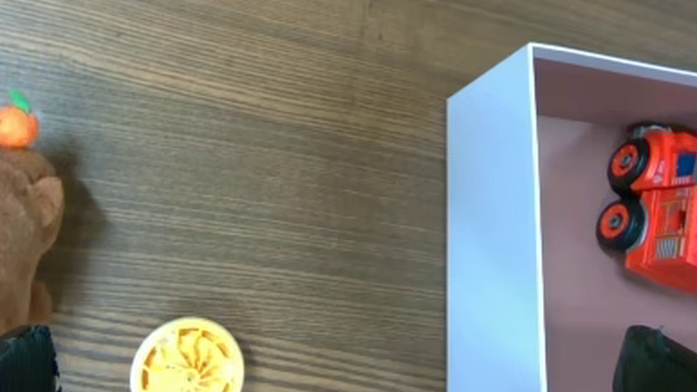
The in-plane displacement between the gripper axis and the yellow disc near (186, 374) amounts to 70 mm to the left and 141 mm down.
From the hand's current position, the red toy truck is to the right.
The gripper's remaining advance to be level with the yellow disc near (186, 374) is 125 mm.
Looking down the gripper's axis, the fingertips are behind the red toy truck by 217 mm.
